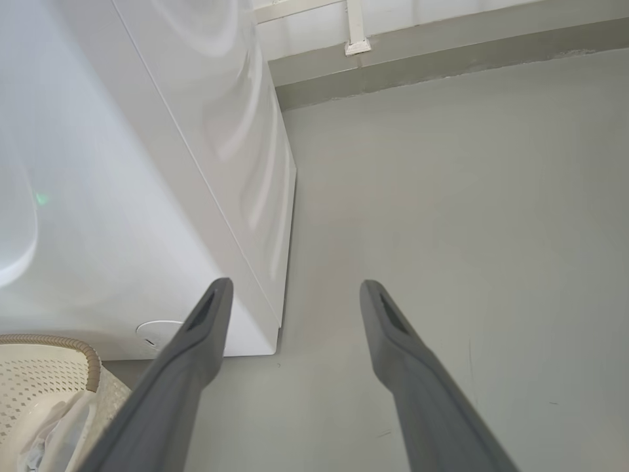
(1) Find the depth of the spot at <65, 328>.
Solution: 366 millimetres
(2) Is the spot at <308, 141> further away from the camera than the spot at <6, 200>?
Solution: yes
(3) What distance is there between the spot at <481, 25> and the spot at <186, 110>?
Solution: 927 millimetres
(4) What distance separates the spot at <471, 347> from the spot at <308, 141>?
Solution: 570 millimetres
(5) Please determine how far apart the spot at <65, 328> and the spot at <6, 200> are.
Solution: 200 millimetres
(6) Can you tell if the spot at <183, 357> is closer to the camera than the spot at <471, 347>?
Solution: yes
(7) What's the depth of the spot at <481, 25> in this frame?
Solution: 858 millimetres
